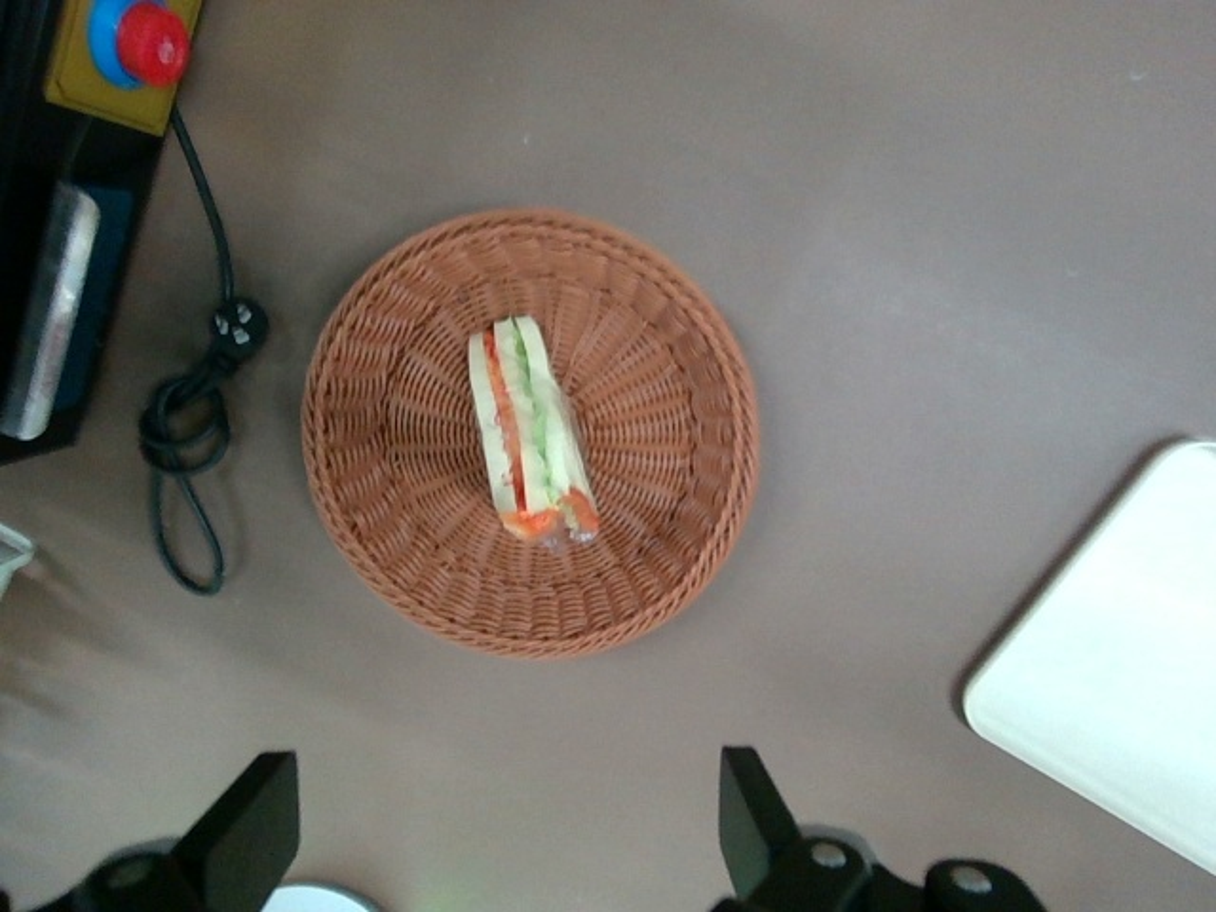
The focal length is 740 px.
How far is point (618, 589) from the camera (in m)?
0.510
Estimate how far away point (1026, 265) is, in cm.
49.1
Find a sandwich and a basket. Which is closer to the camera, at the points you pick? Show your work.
Sandwich: at (529, 430), depth ~ 44.3 cm
Basket: at (380, 553), depth ~ 50.1 cm
Compare the depths: 44.3 < 50.1
Closer to the camera: sandwich
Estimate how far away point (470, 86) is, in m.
0.481
